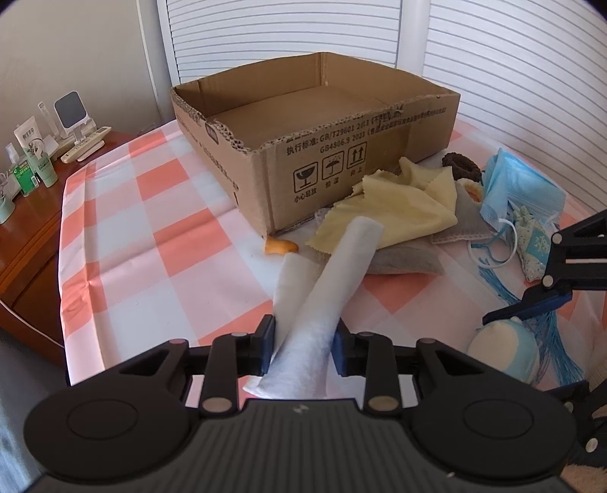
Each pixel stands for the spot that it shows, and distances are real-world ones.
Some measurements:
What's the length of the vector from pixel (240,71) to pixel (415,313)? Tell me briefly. From pixel (240,71) to pixel (415,313) it is 0.369 m.
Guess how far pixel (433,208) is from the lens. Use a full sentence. In this image, the depth of pixel (433,208) is roughly 0.191 m.
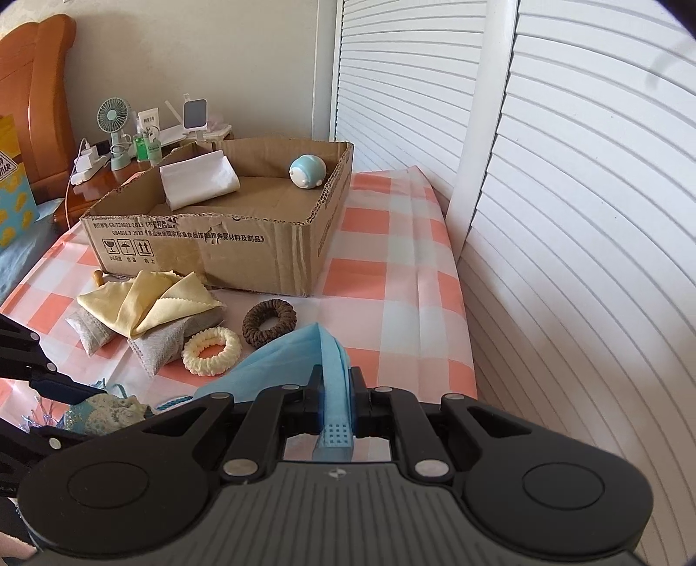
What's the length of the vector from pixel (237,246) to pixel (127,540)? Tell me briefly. From pixel (237,246) to pixel (127,540) it is 0.242 m.
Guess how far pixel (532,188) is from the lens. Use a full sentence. In this image, the depth of pixel (532,188) is roughly 0.270 m.
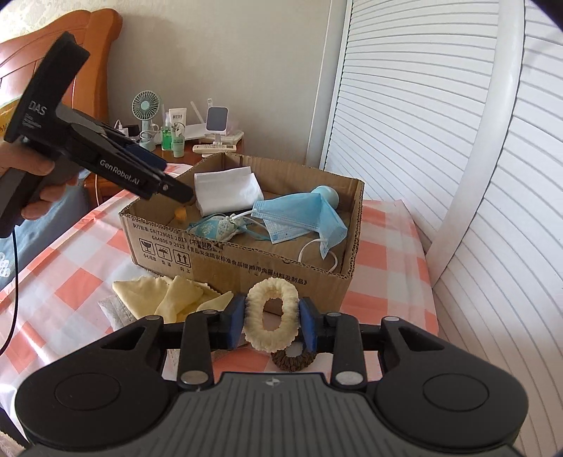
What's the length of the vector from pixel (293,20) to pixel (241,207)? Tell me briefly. From pixel (293,20) to pixel (241,207) it is 0.859 m.
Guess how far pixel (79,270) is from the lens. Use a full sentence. In this image, the depth of pixel (79,270) is roughly 0.285 m.
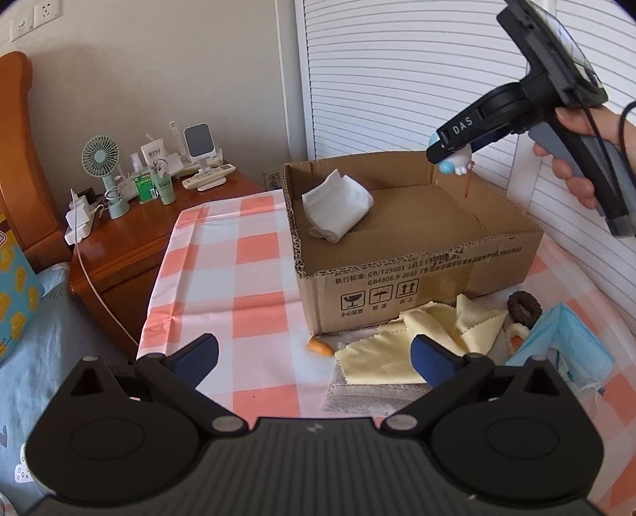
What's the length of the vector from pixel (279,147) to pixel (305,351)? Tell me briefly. From pixel (279,147) to pixel (305,351) it is 0.936 m.
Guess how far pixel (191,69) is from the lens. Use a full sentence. In this image, the depth of pixel (191,69) is roughly 0.698 m.
